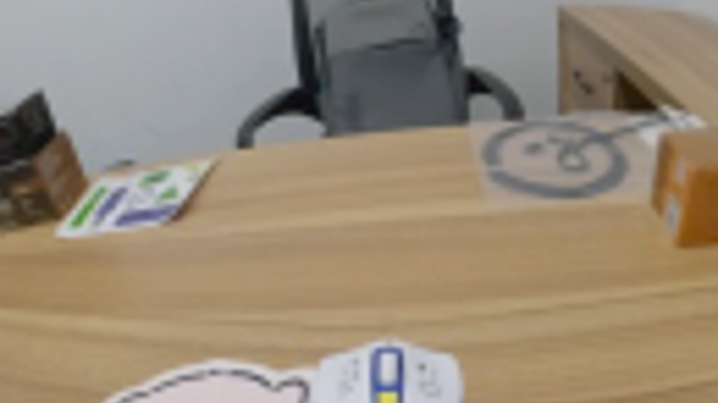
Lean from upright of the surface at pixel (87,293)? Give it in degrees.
90
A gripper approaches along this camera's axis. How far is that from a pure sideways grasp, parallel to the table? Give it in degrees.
32
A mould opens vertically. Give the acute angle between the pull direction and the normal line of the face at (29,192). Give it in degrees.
86
